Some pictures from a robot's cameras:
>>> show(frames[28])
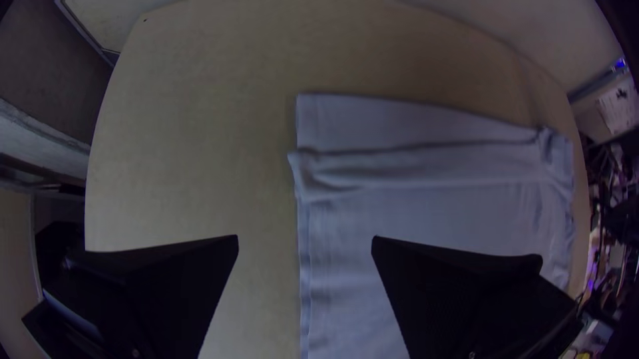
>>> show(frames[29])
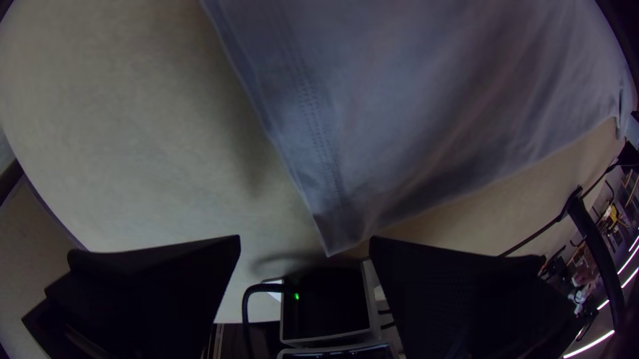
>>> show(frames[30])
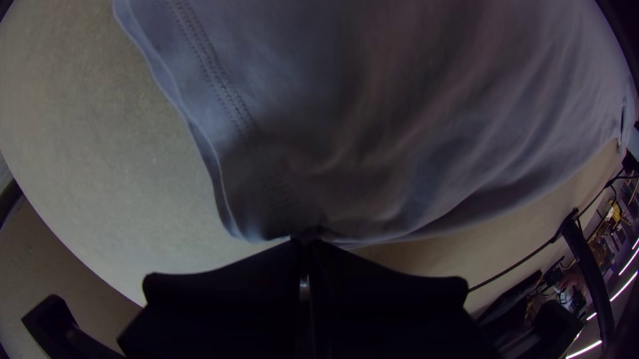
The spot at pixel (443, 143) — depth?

8.4 centimetres

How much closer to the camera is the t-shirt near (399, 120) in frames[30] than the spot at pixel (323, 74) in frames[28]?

17.1 centimetres

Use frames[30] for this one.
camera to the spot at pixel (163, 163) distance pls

9.4 centimetres

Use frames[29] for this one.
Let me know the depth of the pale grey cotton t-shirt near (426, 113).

9.3 centimetres

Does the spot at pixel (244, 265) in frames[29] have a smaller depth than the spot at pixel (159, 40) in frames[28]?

yes

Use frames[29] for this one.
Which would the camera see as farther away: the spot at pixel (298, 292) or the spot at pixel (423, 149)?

the spot at pixel (298, 292)

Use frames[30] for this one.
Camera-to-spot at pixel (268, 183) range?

9.2 centimetres

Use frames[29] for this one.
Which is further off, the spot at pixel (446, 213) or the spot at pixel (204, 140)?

the spot at pixel (446, 213)

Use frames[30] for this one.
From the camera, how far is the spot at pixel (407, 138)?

8.3 centimetres

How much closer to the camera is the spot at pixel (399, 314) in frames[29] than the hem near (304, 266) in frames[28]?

13.5 centimetres

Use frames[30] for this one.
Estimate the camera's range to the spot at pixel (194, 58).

6.2 centimetres

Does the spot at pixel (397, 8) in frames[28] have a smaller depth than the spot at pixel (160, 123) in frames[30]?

no

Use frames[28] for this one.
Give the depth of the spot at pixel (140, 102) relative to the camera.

22.8 centimetres

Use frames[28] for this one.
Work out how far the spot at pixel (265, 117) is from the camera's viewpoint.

23.4 centimetres

